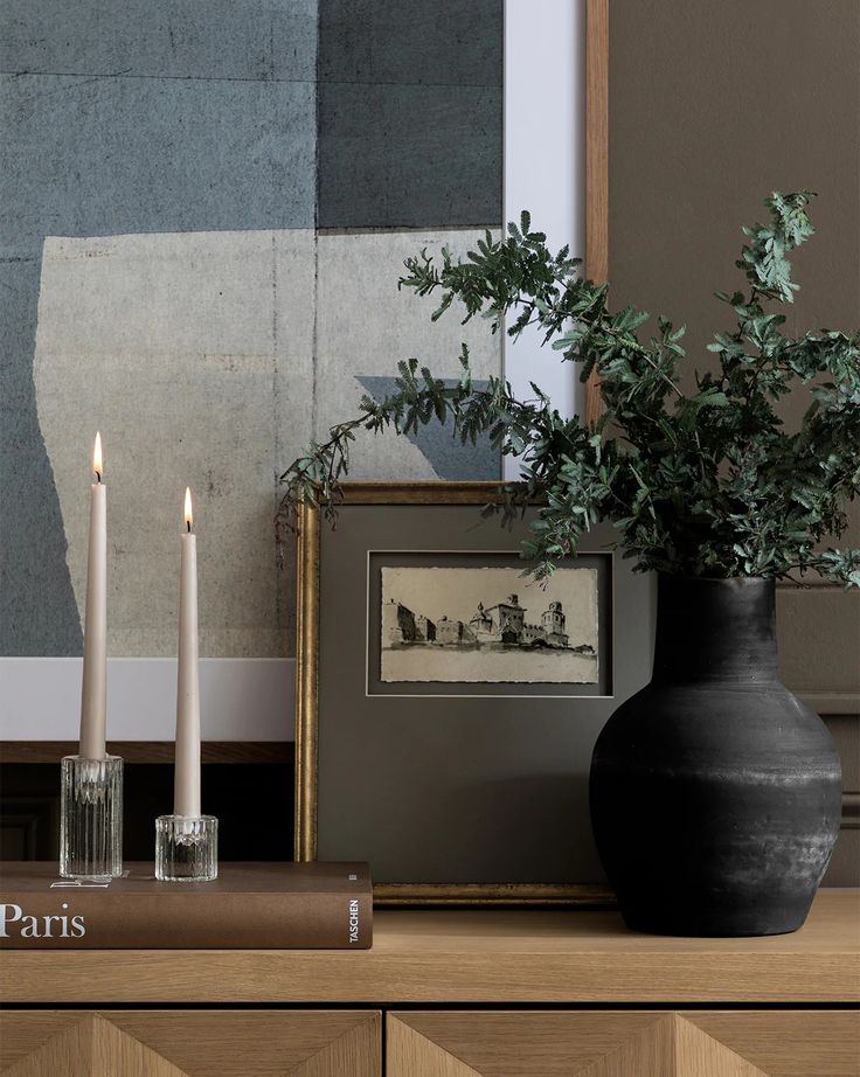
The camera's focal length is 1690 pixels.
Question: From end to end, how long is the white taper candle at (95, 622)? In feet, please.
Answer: 0.8 ft

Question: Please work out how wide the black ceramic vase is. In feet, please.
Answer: 0.6 ft

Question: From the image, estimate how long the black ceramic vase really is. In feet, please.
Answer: 0.9 ft

